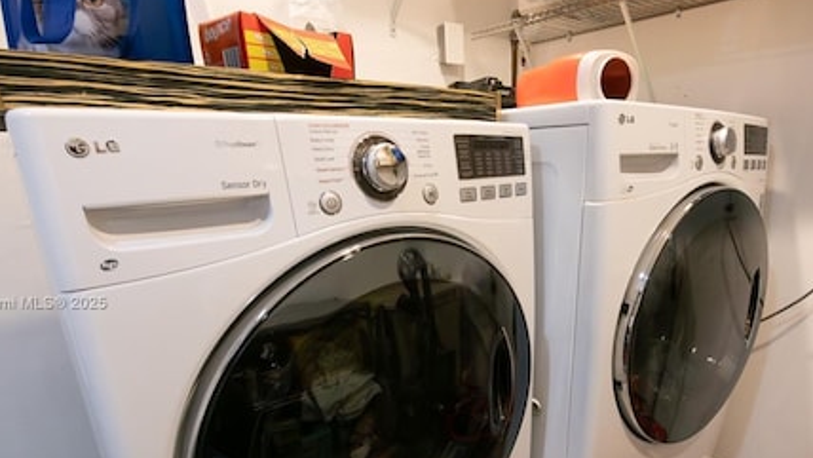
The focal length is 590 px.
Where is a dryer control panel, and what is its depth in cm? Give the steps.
Position in the image: (403, 168)
Edge pixels: (283, 164), (529, 170)
Span in the image = √((529 − 283)² + (170 − 164)²) = 246 px
Physical span ≈ 34.7 cm
Depth = focal length × physical span ÷ span in the image = 590 × 34.7 ÷ 246 = 83.2 cm
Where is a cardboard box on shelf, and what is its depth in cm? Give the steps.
Position in the image: (276, 46)
Edge pixels: (200, 33), (352, 59)
Span in the image = √((352 − 200)² + (59 − 33)²) = 154 px
Physical span ≈ 24.7 cm
Depth = focal length × physical span ÷ span in the image = 590 × 24.7 ÷ 154 = 94.6 cm
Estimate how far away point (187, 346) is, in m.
0.717
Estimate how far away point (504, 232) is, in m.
0.986
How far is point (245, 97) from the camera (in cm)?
80.9
